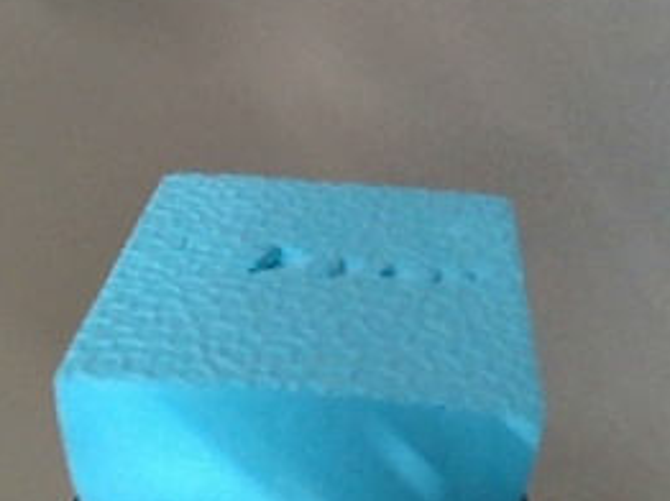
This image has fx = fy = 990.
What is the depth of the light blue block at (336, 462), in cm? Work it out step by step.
Physical span ≈ 5.7 cm
Edges: (65, 442), (524, 477)
Span in pixels = sqrt((524 - 65)^2 + (477 - 442)^2) = 460 px
Distance from the camera = focal length * physical span / span in pixels = 990 * 5.7 / 460 = 12.3 cm
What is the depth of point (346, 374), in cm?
12.0
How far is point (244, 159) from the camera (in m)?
0.30
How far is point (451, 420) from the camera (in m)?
0.12
